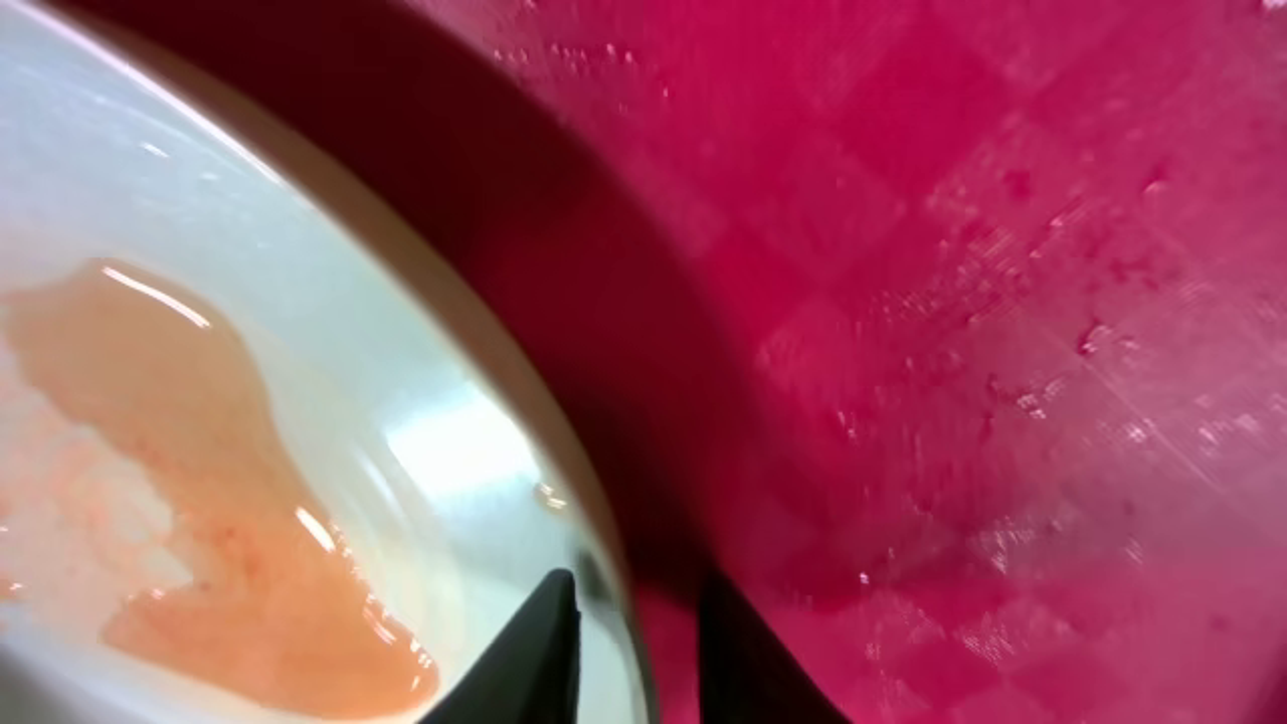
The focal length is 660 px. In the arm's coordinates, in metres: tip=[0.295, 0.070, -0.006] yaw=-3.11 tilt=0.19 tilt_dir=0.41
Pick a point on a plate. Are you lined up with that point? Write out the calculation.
Plate: at (157, 179)
Where the gripper would land: (636, 599)
Error right in the picture ≈ -0.057 m
Error up in the picture ≈ 0.058 m
Picture right, in the arm's axes = (cos(yaw), sin(yaw)) = (cos(-3.11), sin(-3.11)) = (-1.000, -0.032)
Picture up, in the arm's axes = (-sin(yaw), cos(yaw)) = (0.032, -1.000)
Move = error right · picture right + error up · picture up = -0.057 · (-1.000, -0.032) + 0.058 · (0.032, -1.000) = (0.059, -0.056) m
Target = tip + move = (0.295, 0.070) + (0.059, -0.056) = (0.354, 0.014) m
Length of the move = √(0.059² + (-0.056)²) = 0.081 m
Lined up (within 0.02 m)? 0.081 ≥ 0.02, so no
